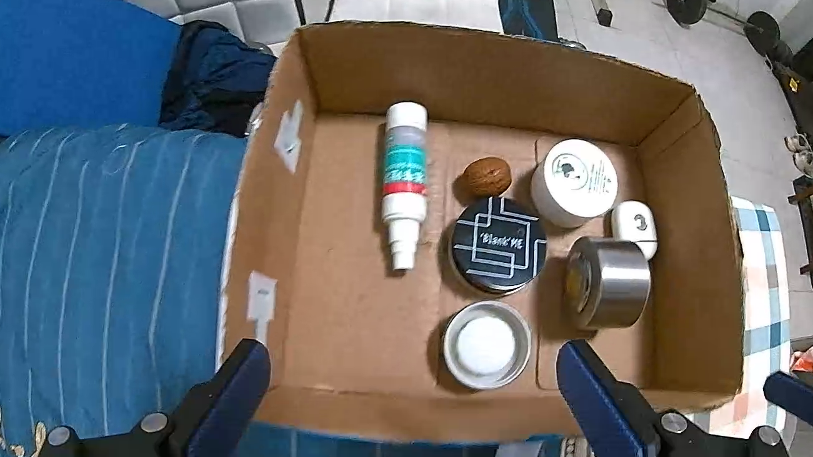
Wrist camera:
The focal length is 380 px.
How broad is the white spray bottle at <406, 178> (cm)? ~3.3 centimeters
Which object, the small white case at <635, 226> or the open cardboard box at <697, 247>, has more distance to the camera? the small white case
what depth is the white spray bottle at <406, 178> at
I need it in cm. ~27.9 centimeters
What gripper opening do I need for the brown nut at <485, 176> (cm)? ~3.9 centimeters
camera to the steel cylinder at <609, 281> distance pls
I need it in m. ~0.228 meters
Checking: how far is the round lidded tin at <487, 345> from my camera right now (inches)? ~10.3 inches
